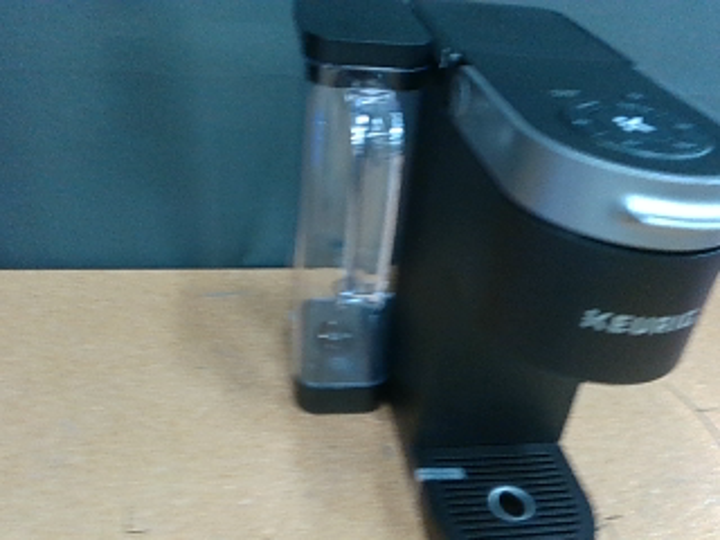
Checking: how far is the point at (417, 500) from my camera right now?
49.0 cm
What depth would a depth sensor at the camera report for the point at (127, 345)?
60.7 cm
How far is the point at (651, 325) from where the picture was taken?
31.8 cm
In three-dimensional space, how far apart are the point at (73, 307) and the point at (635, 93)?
51.3 cm
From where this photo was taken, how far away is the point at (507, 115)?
32.1 cm
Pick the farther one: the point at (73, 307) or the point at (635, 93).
the point at (73, 307)
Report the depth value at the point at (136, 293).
66.7 cm
